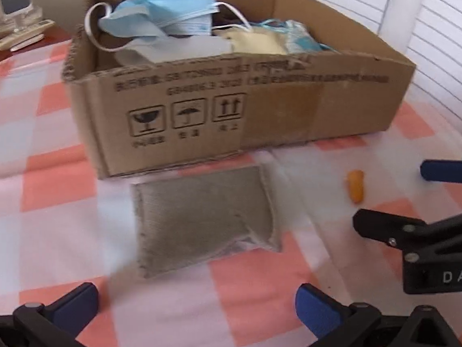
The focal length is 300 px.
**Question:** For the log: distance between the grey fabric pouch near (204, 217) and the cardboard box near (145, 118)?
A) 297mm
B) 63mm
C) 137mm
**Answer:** B

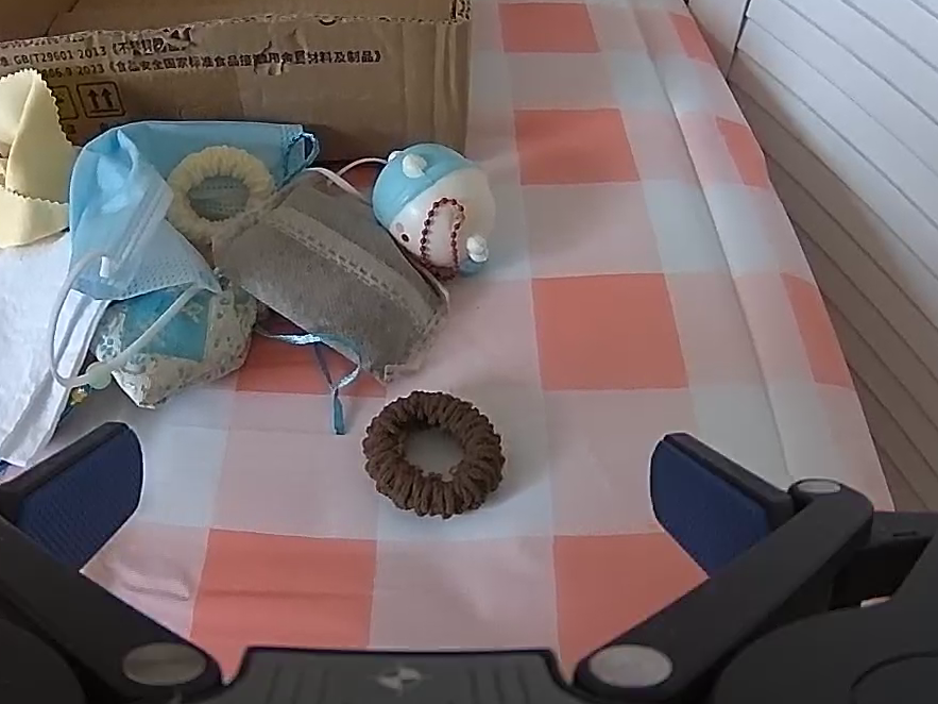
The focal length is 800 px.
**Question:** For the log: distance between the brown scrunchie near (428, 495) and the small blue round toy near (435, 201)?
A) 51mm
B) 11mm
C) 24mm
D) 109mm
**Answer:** D

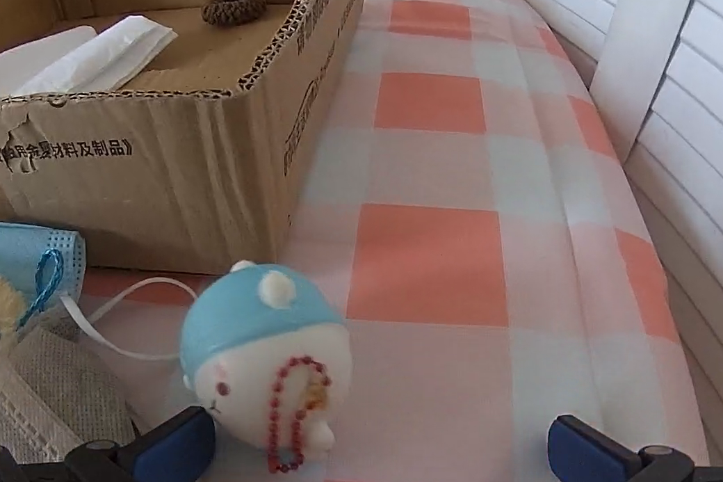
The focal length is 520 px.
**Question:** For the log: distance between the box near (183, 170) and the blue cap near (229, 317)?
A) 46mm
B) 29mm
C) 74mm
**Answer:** A

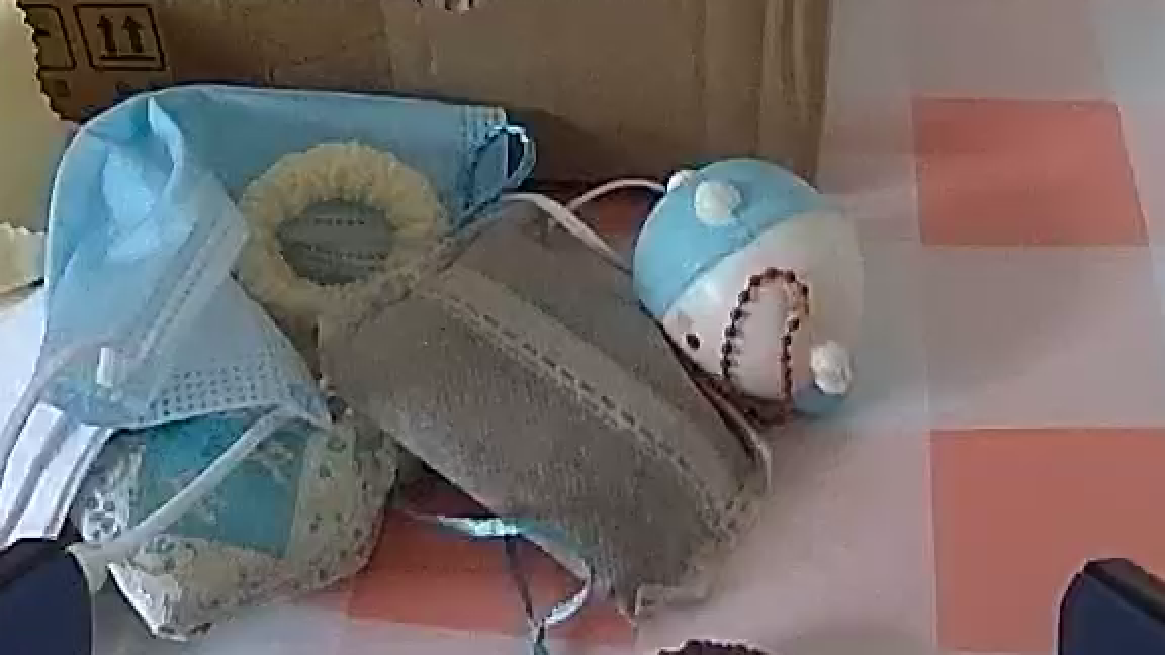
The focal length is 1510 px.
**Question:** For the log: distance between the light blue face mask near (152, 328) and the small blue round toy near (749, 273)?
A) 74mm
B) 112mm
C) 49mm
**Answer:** B

